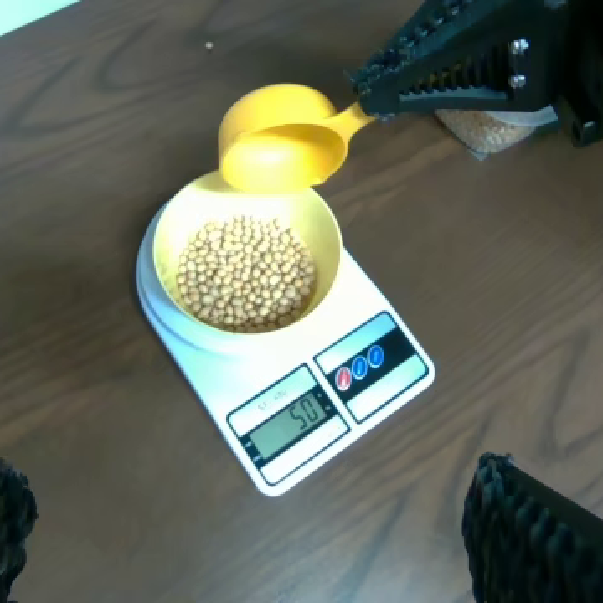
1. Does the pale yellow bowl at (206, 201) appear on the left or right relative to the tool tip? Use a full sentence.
From the hand's current position, the pale yellow bowl at (206, 201) is to the left.
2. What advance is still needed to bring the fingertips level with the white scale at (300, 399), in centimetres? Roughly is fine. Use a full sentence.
Ignoring sideways offset, the white scale at (300, 399) is ahead of the fingertips along the approach axis by 24 centimetres.
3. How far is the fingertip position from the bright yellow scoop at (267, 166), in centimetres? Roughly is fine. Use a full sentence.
The bright yellow scoop at (267, 166) sits 21 centimetres from the gripper's fingertips.
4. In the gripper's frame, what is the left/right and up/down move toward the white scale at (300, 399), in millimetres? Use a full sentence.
The sideways and vertical offset from the gripper's axis to the white scale at (300, 399) is 32 millimetres right and 152 millimetres down.
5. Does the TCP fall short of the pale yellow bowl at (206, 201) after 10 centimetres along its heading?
yes
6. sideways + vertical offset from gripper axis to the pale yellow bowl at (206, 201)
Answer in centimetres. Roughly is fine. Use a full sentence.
The sideways and vertical offset from the gripper's axis to the pale yellow bowl at (206, 201) is 3 centimetres left and 3 centimetres down.
